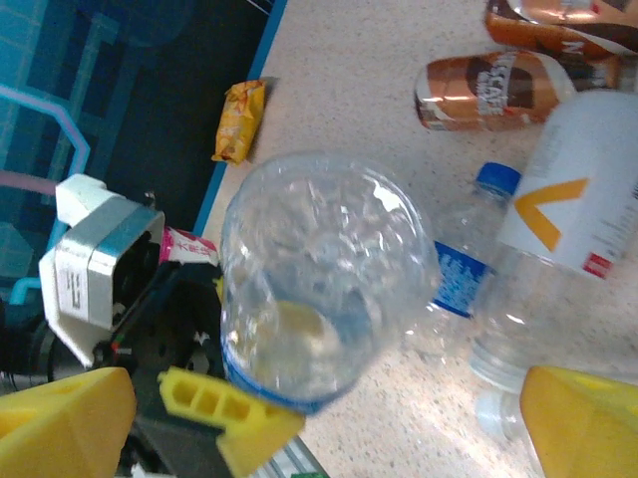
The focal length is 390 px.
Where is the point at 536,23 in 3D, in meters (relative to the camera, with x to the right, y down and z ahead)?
(0.150, -0.152, 0.267)

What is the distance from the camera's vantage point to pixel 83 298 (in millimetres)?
150

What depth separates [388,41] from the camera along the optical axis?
17.50 inches

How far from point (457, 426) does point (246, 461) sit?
20.3 cm

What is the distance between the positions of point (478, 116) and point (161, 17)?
1.782ft

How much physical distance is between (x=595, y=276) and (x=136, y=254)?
0.784ft

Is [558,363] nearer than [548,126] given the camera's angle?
No

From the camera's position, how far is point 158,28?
1.974ft

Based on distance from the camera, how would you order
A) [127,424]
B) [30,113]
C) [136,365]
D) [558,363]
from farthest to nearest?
[30,113], [558,363], [136,365], [127,424]

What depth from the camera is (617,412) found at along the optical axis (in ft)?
0.221

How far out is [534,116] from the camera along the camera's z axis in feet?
0.889

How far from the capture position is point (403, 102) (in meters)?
0.411

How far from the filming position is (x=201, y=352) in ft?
0.763

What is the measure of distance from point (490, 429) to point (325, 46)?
0.495m

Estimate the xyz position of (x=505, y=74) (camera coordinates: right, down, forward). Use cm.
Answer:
(12.9, -11.8, 27.0)

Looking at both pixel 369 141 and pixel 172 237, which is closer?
pixel 369 141

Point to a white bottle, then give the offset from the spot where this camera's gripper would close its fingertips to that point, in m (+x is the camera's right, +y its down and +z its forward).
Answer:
(572, 199), offset (0.139, -0.059, 0.122)

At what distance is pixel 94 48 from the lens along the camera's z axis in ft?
1.853
